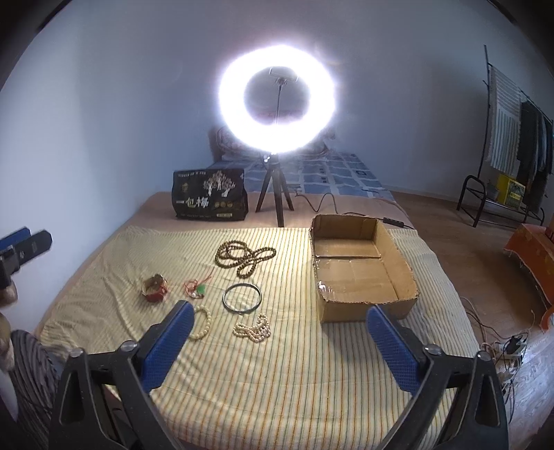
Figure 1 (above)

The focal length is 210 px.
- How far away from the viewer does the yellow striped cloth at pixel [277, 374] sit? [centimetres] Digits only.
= 25.6
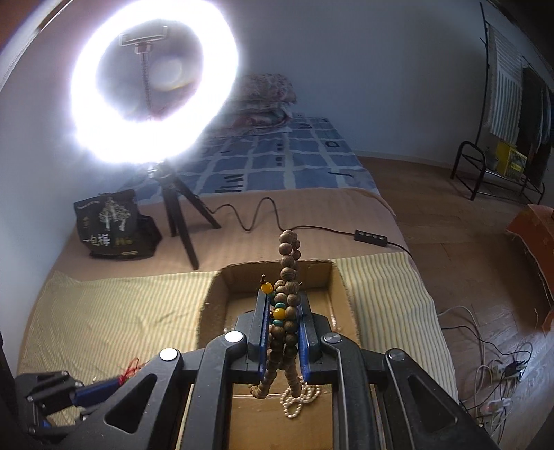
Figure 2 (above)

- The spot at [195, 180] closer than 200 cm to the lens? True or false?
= true
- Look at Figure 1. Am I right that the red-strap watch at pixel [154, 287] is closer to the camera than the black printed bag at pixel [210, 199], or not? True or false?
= true
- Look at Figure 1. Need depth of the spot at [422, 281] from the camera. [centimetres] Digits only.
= 38.4
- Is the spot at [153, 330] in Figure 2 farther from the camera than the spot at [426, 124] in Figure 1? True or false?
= false
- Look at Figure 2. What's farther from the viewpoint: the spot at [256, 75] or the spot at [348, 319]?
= spot at [256, 75]
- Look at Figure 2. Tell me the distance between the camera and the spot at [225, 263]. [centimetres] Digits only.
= 38.5
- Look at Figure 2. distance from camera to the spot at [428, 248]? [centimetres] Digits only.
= 80.8
